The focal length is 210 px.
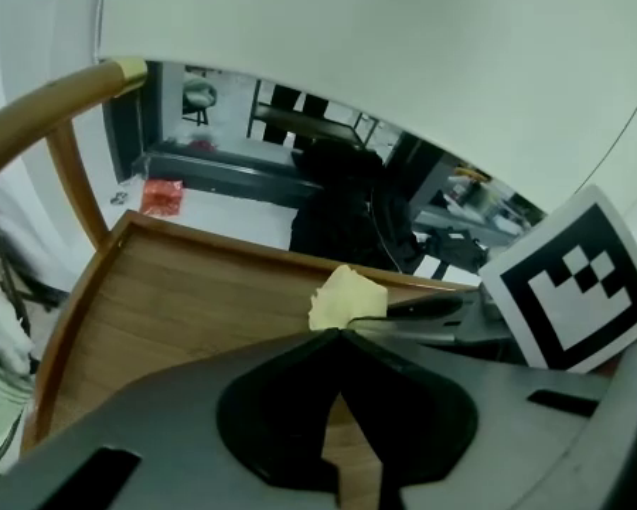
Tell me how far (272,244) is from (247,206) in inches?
6.15

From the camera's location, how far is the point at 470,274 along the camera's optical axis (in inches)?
30.72

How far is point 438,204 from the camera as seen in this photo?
3.208 ft

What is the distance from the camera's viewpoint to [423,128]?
0.397m

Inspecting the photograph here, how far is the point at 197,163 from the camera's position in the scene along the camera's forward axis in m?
0.584

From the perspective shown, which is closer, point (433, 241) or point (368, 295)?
point (368, 295)

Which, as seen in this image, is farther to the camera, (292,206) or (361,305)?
(292,206)

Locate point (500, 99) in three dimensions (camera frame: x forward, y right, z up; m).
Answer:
(0.326, 0.435, 0.362)

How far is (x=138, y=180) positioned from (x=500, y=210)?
6.473ft

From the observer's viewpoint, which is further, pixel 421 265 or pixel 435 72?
pixel 421 265

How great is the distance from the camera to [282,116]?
1036 mm

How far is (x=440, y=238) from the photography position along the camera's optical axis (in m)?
0.766

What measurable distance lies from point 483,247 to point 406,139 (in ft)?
2.547

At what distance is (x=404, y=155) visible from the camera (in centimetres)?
66.8

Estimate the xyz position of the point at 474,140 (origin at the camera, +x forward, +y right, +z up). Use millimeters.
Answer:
(419, 402, 286)

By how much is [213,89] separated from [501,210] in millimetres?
2062

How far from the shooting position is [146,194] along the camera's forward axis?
502mm

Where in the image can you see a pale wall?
(415, 10)
